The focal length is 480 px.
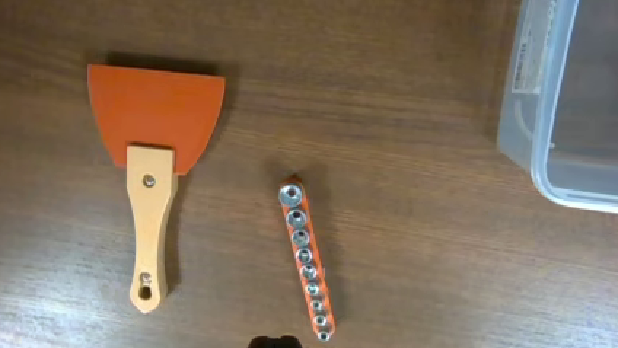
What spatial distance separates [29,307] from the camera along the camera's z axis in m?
0.378

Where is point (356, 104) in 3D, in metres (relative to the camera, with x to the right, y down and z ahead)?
(0.032, -0.047, 0.328)

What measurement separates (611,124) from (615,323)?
0.142m

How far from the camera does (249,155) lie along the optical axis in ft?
1.114

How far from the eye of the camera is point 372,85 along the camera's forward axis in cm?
32.4

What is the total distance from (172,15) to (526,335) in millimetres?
341

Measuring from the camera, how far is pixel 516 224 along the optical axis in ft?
1.096

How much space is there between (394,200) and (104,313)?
249 mm

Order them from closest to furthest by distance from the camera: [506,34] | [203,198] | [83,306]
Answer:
[506,34] → [203,198] → [83,306]

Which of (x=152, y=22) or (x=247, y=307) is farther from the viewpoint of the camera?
(x=247, y=307)

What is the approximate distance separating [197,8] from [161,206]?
5.53 inches

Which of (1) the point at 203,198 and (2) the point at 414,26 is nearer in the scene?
(2) the point at 414,26

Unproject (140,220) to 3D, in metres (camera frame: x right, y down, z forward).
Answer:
(-0.123, 0.034, 0.338)

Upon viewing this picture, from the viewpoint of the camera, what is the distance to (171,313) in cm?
36.8

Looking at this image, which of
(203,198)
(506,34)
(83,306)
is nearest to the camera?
(506,34)

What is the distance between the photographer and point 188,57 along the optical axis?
33.0 centimetres

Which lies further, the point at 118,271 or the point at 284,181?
the point at 118,271

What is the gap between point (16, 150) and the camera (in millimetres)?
353

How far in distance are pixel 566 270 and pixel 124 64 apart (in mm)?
344

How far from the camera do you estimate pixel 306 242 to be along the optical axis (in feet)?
1.078

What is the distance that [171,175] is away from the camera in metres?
0.330

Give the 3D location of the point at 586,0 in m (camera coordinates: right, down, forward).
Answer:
(0.171, -0.107, 0.305)

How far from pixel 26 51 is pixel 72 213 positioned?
125mm
